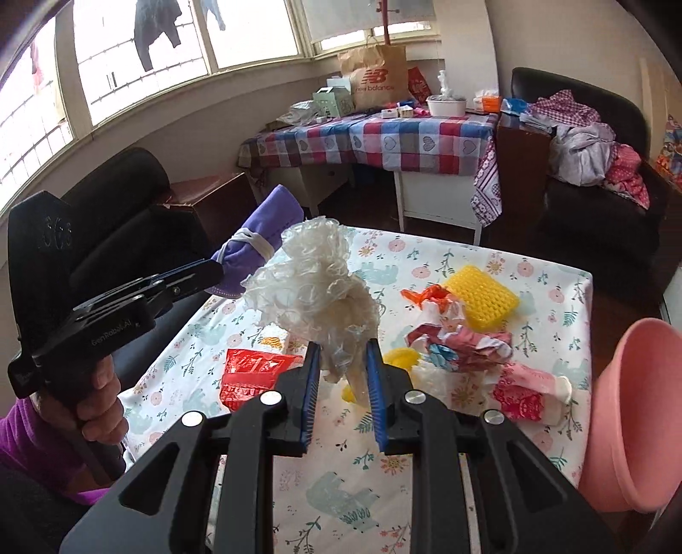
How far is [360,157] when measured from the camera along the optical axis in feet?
3.290

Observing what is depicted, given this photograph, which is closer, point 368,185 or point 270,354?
point 270,354

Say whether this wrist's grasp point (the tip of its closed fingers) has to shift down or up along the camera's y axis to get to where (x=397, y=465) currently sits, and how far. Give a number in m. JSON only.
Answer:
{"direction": "down", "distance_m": 0.114}

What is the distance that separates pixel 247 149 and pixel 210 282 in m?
1.422

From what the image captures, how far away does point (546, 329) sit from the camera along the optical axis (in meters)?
0.219

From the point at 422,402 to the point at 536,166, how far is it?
0.876 metres

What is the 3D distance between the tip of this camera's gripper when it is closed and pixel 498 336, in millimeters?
122

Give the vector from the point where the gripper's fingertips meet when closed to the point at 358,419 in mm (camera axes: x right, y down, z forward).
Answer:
(13, 86, 82)

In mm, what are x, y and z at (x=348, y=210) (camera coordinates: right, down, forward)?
(33, -399, 1449)

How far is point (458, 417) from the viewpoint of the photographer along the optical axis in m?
0.072

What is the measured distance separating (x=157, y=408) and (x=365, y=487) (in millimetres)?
263

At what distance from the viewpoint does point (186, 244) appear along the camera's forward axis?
0.738 m

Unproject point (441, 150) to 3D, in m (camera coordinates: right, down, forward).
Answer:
(0.352, -0.464, 0.799)

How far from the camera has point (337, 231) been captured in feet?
0.428

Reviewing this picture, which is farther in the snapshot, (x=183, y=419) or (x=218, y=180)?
(x=218, y=180)

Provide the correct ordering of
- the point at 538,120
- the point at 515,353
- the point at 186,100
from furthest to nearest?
the point at 186,100 > the point at 538,120 > the point at 515,353

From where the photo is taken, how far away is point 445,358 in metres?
0.190

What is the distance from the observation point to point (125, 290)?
0.493 feet

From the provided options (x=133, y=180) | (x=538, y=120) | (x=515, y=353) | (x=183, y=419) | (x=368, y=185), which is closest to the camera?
(x=183, y=419)

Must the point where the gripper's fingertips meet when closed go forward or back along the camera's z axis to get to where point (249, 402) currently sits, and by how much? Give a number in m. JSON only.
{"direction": "back", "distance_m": 0.054}

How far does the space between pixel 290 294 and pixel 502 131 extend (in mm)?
850

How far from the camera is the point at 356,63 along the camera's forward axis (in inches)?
38.93

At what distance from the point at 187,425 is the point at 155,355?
2.150 feet

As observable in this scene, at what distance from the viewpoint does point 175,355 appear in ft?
0.975

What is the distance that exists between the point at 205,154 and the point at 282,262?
1395 mm

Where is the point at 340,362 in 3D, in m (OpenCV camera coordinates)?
(-0.001, 0.036, 0.113)

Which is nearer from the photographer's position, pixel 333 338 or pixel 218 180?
pixel 333 338
